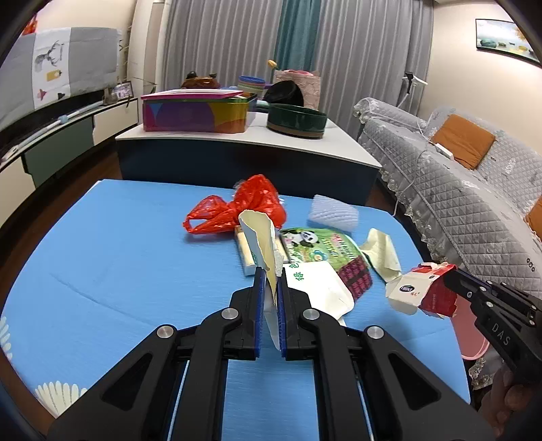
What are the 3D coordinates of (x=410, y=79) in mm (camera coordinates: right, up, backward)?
(1429, 1455, -1415)

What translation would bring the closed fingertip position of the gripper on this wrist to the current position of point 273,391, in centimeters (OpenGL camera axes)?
(0.2, -12.5, -1.8)

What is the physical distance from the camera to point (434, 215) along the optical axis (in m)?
0.711

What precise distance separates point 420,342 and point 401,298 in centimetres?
15.6

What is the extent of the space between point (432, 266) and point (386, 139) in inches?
52.15

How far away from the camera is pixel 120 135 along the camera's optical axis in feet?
1.170

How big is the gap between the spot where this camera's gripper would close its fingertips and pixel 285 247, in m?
0.158

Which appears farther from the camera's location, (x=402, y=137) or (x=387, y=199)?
(x=387, y=199)

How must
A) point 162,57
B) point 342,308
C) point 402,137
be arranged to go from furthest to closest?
1. point 162,57
2. point 402,137
3. point 342,308

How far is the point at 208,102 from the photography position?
34.3 centimetres

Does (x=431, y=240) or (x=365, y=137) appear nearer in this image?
(x=431, y=240)

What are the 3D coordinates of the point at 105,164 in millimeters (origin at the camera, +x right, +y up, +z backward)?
(-1216, 413, -1125)

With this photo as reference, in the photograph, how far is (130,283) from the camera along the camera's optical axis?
0.689 feet

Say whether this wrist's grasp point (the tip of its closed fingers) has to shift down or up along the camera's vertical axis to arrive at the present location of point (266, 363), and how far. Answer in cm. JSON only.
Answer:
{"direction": "down", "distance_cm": 10.5}

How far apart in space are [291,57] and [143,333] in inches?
86.29

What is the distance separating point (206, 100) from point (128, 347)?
411 mm

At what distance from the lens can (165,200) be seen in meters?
0.354

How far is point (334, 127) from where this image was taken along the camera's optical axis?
25.71 inches

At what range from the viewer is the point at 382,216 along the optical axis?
417 mm

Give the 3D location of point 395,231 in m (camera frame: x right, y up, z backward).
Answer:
(0.257, -0.022, -0.377)

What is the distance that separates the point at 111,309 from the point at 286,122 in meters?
0.453

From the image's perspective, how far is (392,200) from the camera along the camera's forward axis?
1174 millimetres

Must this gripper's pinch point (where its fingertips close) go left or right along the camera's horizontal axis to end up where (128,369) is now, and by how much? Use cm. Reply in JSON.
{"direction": "left", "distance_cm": 4.6}

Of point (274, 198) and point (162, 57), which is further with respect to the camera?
point (162, 57)

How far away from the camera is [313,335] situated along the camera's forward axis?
70mm

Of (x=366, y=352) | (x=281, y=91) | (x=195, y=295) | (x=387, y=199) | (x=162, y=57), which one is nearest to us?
(x=366, y=352)

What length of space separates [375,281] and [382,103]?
69.01 inches
